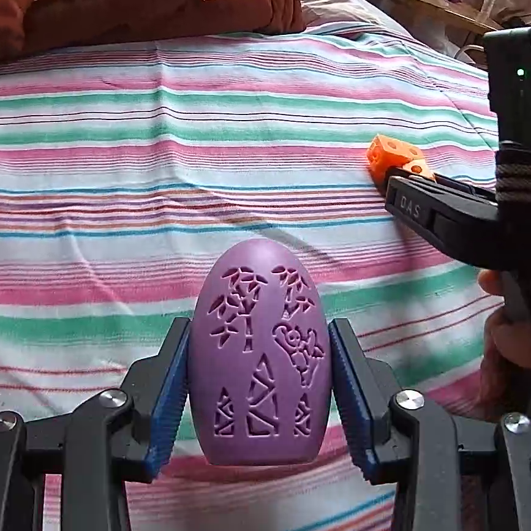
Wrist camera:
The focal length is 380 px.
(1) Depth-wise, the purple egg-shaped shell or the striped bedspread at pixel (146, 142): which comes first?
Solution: purple egg-shaped shell
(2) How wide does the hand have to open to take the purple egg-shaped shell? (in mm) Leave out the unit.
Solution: 41
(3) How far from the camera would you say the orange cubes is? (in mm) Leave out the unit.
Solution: 249
